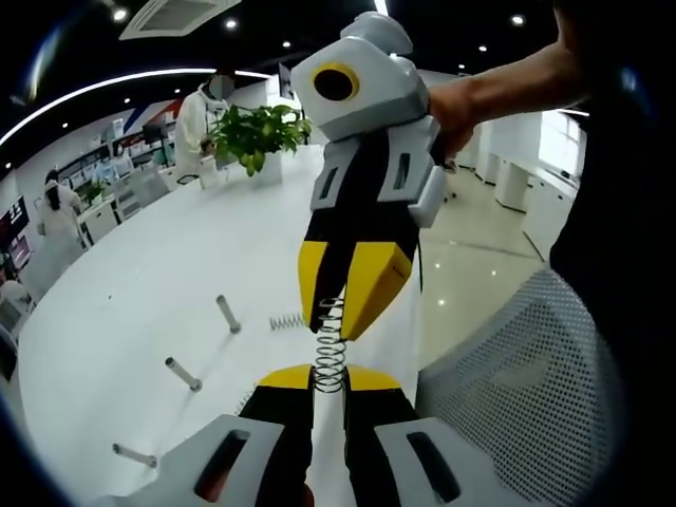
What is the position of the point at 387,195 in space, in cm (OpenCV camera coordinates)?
(2.7, -3.3, 10.5)

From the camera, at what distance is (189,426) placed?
0.152m

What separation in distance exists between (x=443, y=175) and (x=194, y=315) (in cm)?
34.3

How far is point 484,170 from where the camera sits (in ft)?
11.201

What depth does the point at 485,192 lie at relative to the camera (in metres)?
3.171

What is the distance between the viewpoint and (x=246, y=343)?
24.8 cm

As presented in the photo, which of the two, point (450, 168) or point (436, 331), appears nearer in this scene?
point (436, 331)

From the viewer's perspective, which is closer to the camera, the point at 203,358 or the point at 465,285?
the point at 203,358

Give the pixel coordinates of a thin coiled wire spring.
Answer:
(330, 342)

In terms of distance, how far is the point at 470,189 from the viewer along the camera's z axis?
3261 millimetres

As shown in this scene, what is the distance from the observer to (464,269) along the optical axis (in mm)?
1588

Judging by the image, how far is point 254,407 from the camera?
63mm

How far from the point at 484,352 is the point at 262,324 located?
253mm

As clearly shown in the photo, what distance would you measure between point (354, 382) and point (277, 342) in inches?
7.36

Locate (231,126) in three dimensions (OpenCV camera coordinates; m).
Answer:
(-0.336, -0.458, 0.591)

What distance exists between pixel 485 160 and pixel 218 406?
4.936m

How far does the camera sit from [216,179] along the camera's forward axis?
0.839 meters
